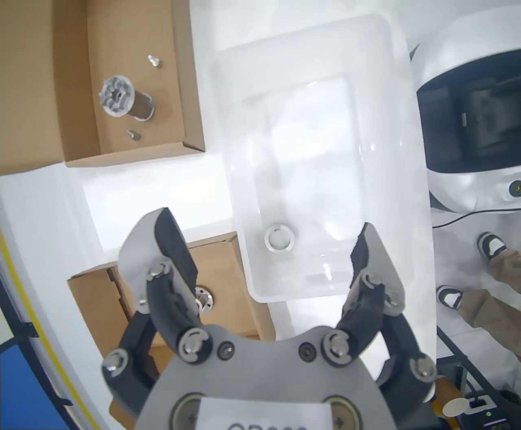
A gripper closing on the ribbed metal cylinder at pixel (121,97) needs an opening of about 0.050 meters.
